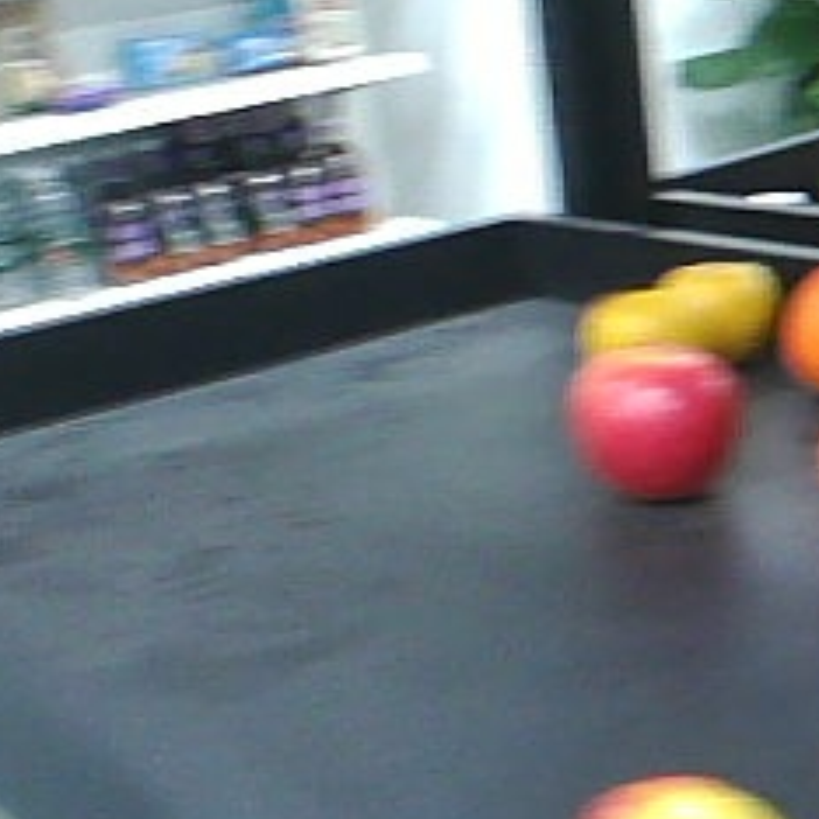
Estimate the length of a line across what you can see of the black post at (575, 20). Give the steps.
Real size ≈ 7.9 cm
Endpoints: (543, 25), (636, 13)
Apparent size = √((636 − 543)² + (25 − 13)²) = 94 px
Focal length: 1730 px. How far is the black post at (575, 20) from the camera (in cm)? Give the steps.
Depth = focal length × real size ÷ apparent size = 1730 × 7.9 ÷ 94 = 145.4 cm
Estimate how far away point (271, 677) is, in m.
0.84
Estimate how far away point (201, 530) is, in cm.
105.2
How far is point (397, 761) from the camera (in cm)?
74.9
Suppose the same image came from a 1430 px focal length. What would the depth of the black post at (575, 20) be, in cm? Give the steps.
Depth = focal length × real size ÷ apparent size = 1430 × 7.9 ÷ 94 = 120.2 cm
